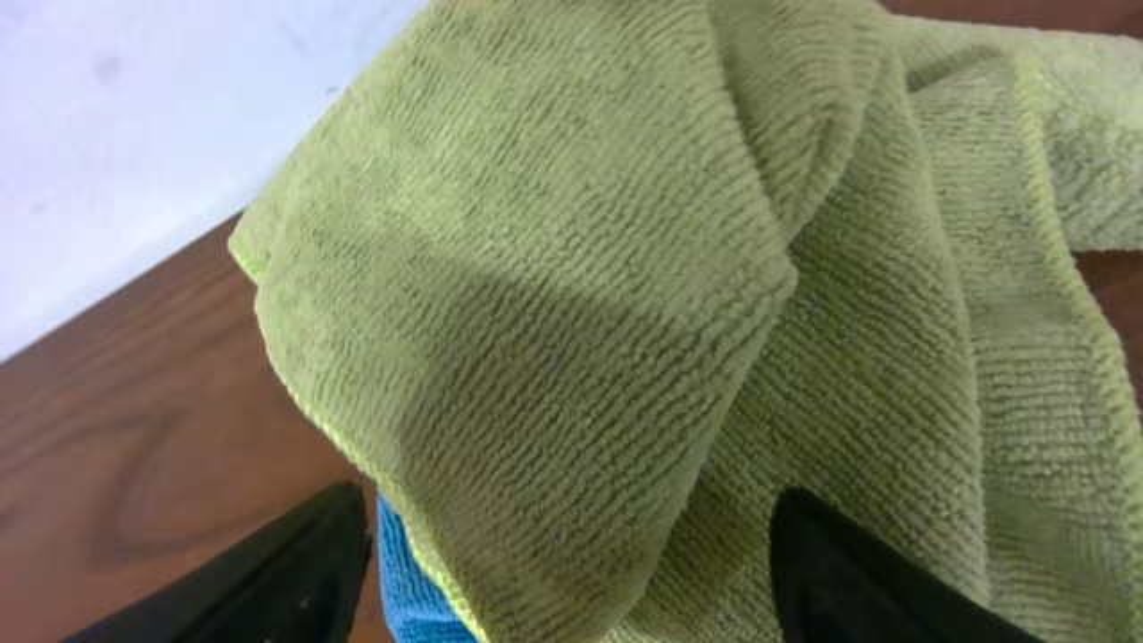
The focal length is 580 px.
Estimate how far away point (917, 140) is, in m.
0.098
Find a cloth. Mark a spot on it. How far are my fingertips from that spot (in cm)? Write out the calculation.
Where the fingertips would meet: at (565, 531), depth ≈ 9.5 cm
Cloth: at (652, 247), depth ≈ 8.3 cm
Forward = object depth - fingertip depth = 8.3 - 9.5 = -1.2 cm
Right of the fingertips ≈ 1.3 cm
Down from the fingertips ≈ -4.5 cm
Distance = √(forward² + right² + down²) = √((-1.2)² + 1.3² + (-4.5)²) = 4.8 cm
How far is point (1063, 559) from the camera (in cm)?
8.7
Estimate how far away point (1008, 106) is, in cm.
11.3
